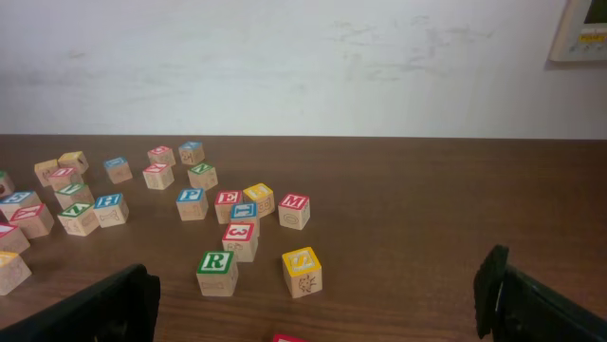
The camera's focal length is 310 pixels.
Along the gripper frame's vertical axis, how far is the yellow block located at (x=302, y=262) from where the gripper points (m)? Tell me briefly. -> It's 0.130m down.
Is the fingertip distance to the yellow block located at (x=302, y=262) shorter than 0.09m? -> No.
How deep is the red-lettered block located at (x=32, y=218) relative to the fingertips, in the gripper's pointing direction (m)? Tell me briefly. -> Roughly 0.247m.
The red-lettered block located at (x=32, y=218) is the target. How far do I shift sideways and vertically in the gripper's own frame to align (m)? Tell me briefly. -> Shift 0.336m left and 0.141m down.
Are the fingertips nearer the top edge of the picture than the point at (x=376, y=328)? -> Yes.
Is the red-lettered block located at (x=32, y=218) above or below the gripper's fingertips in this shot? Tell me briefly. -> In the shot, the red-lettered block located at (x=32, y=218) is above the gripper's fingertips.
